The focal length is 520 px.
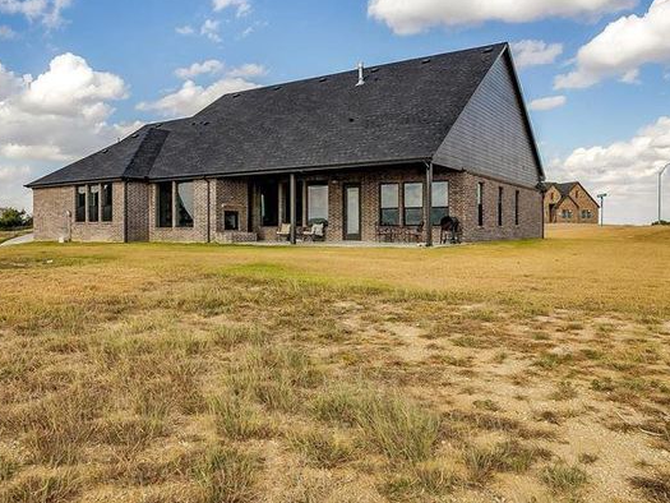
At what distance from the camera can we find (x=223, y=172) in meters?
22.8

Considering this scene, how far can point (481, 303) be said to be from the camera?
7690 millimetres

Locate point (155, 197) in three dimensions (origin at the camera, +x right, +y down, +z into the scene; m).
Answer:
(-9.16, -2.77, 25.67)

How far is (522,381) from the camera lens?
425cm

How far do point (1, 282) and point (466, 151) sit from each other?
17.3 meters

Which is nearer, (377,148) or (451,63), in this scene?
(377,148)

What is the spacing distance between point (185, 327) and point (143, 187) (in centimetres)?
2145

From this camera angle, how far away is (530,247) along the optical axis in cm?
2076

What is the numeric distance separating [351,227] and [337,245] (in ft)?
5.23

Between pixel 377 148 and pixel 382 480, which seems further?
pixel 377 148

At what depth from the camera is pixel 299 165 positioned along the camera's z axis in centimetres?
2122

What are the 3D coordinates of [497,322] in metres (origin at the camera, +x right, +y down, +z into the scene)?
(1.89, 0.83, 6.42)

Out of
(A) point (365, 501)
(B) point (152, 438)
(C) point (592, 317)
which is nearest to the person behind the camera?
(A) point (365, 501)

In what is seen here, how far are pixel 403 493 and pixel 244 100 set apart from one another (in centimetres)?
2788

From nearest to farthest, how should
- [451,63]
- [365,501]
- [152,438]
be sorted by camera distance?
1. [365,501]
2. [152,438]
3. [451,63]

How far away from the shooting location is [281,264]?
12.8 m

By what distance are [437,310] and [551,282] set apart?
392 cm

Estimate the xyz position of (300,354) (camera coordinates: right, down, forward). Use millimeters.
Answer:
(-332, 936, 4821)

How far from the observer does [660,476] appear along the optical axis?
2.78 m

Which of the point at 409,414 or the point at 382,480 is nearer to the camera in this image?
the point at 382,480

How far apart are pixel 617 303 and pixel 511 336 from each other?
2943 mm

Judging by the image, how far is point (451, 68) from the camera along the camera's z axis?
926 inches

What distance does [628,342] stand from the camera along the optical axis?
18.1 feet
